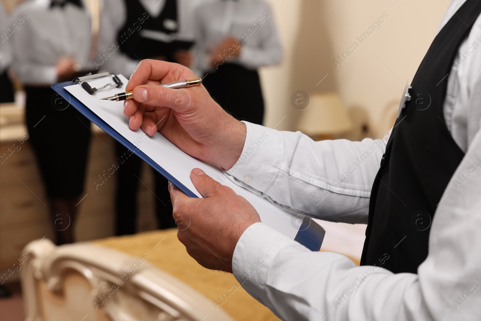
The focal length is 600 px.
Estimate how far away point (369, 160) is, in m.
0.804
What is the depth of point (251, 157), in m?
0.788
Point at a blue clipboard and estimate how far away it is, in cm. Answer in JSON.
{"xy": [305, 229], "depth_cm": 75.6}
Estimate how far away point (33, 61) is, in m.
1.917
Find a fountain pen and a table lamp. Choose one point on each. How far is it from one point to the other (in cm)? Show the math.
Fountain pen: at (168, 84), depth ≈ 75.7 cm
Table lamp: at (324, 117), depth ≈ 229.0 cm
Gap across the image ≈ 42.1 cm
Depth gap = 229.0 − 75.7 = 153.3 cm
Distance = √(gap across the image² + depth gap²) = √(42.1² + 153.3²) = 159.0 cm
